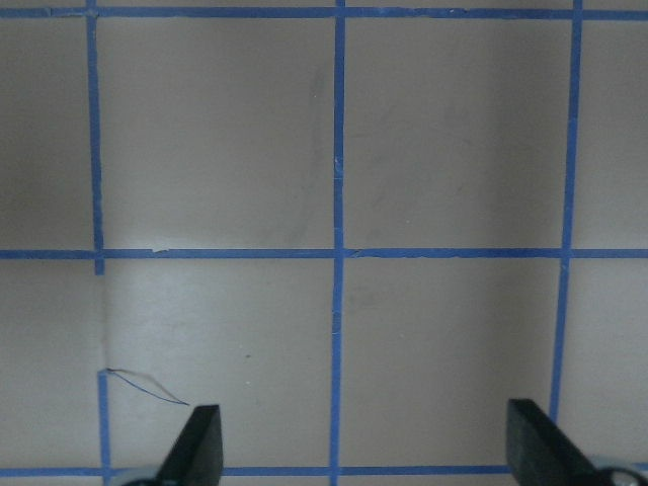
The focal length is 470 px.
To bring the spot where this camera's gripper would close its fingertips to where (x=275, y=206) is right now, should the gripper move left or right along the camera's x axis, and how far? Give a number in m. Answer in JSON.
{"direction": "left", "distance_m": 0.063}

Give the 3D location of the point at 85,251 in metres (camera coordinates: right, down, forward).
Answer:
(-0.247, 0.009, 0.483)

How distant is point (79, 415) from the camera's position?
50.2 centimetres

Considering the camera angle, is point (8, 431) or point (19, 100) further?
point (8, 431)

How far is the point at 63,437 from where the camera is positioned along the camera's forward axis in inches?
19.87

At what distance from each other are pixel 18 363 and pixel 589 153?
2.087ft

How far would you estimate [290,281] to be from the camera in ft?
1.615

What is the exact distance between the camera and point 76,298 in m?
0.488

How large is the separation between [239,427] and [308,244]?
21.3 cm

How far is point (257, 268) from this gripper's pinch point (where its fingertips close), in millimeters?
341

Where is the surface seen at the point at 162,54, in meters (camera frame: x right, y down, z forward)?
(-0.161, -0.186, 0.464)

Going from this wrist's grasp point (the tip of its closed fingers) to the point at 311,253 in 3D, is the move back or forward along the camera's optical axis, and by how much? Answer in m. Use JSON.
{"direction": "forward", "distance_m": 0.330}

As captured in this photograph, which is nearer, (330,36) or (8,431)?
(330,36)

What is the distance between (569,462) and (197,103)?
447 millimetres

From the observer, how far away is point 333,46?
46.7 centimetres

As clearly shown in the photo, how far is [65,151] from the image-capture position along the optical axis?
471 millimetres

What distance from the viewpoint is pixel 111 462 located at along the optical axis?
509 millimetres

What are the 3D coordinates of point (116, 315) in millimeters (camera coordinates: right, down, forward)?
(-218, 76, 491)

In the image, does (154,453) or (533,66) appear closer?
(533,66)

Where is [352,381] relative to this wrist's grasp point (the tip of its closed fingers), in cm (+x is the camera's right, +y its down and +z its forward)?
(1.7, 9.1, 34.6)

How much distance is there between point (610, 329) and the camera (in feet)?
1.664

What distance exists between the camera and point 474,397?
0.512 metres

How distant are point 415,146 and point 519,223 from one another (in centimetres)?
13.6

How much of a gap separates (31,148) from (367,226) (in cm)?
34.6

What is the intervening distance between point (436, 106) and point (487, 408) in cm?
32.7
